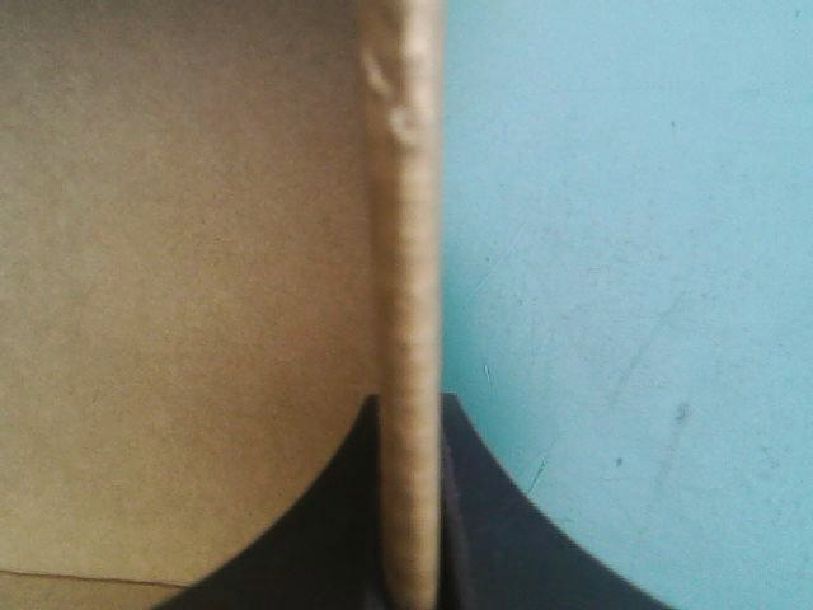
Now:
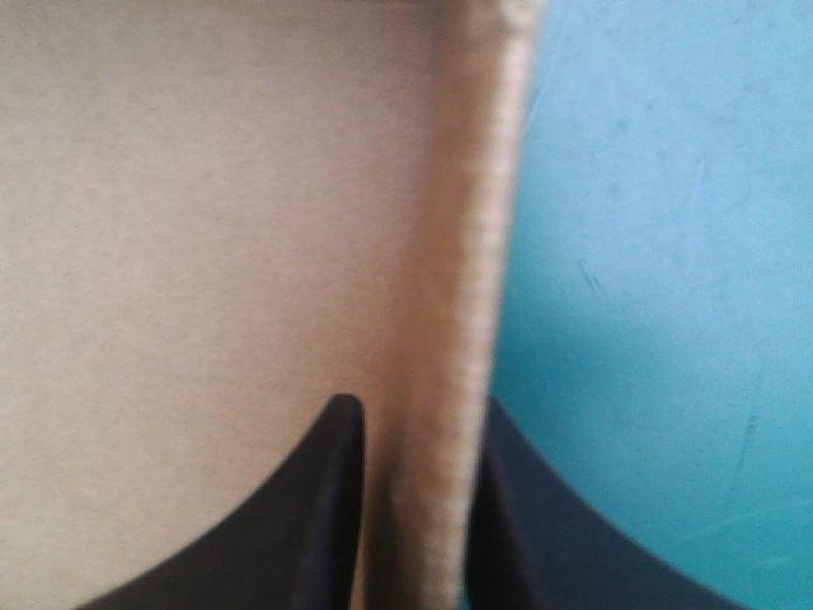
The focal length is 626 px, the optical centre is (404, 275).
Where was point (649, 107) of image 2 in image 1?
[538, 300]
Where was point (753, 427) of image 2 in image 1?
[545, 466]
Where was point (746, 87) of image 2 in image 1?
[581, 306]
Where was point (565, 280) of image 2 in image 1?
[479, 365]
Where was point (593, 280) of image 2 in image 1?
[492, 369]
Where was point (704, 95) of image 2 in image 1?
[562, 303]
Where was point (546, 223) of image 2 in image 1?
[478, 335]
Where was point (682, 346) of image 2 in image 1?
[523, 414]
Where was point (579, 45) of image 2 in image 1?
[516, 263]
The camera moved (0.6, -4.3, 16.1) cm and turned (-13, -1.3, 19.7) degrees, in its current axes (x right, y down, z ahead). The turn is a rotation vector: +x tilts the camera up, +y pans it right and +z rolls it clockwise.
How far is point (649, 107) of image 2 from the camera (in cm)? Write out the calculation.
In image 1: (538, 300)
Lens distortion: small
Corrected for the turn = (538, 300) rotated by (13, 1.3, -19.7) degrees = (532, 108)
Shift in x = 532 - 649 = -117 px
Pixels from centre = 532 - 404 = 128 px
Depth = (focal length · move right - pixels from centre · move ahead) / shift = (626 · 0.6 - 128 · 16.1) / (-117) = (375.6 - 2060.8) / (-117) = -1685.2 / (-117) = 14.4 cm
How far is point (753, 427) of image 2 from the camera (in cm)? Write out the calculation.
In image 1: (545, 466)
Lens distortion: small
Corrected for the turn = (545, 466) rotated by (13, 1.3, -19.7) degrees = (586, 263)
Shift in x = 586 - 753 = -167 px
Pixels from centre = 586 - 404 = 182 px
Depth = (focal length · move right - pixels from centre · move ahead) / shift = (626 · 0.6 - 182 · 16.1) / (-167) = (375.6 - 2930.2) / (-167) = -2554.6 / (-167) = 15.3 cm
